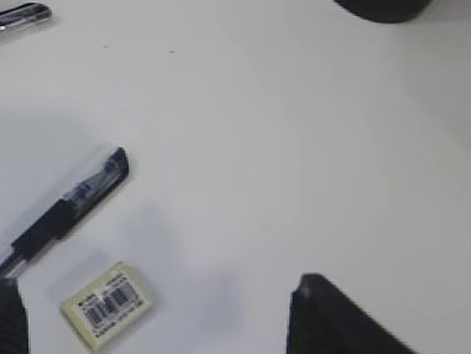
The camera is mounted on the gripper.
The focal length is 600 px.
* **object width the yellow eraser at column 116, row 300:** 1 inch
